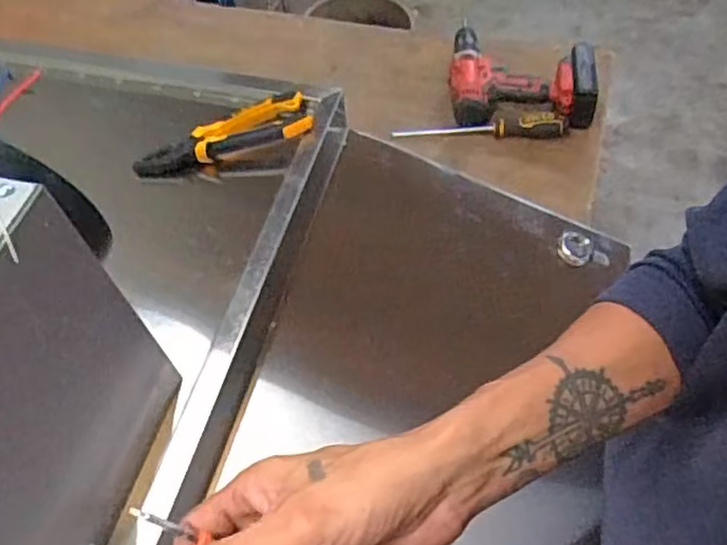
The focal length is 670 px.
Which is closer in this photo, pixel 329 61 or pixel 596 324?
pixel 596 324

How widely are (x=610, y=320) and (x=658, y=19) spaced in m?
2.10

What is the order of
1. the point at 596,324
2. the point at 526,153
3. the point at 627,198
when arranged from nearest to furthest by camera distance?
the point at 596,324, the point at 526,153, the point at 627,198

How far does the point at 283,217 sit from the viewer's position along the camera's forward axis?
22.65 inches

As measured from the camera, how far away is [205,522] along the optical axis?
0.33 m

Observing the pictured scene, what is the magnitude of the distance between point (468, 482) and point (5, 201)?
26.3 centimetres

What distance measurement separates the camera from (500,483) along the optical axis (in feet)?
1.12

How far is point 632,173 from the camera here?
181.6 cm

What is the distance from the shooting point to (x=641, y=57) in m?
2.04

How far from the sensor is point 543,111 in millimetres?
932

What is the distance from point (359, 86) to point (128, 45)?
392 mm

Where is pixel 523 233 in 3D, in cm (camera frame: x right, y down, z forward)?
(16.9, -4.1, 69.4)

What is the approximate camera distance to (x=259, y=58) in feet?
3.58

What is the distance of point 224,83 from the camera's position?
25.94 inches

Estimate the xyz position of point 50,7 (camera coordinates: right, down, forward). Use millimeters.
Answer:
(-515, -436, 1136)

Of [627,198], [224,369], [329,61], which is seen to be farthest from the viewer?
[627,198]

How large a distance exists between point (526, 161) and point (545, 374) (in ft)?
2.04

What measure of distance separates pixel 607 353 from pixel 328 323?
322 millimetres

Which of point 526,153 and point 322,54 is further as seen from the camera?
point 322,54

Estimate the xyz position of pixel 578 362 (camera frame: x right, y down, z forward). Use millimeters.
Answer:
(124, 52, 376)

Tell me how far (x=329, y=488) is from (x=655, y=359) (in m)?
0.21

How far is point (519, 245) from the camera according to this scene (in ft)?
2.27

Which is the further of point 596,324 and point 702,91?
point 702,91
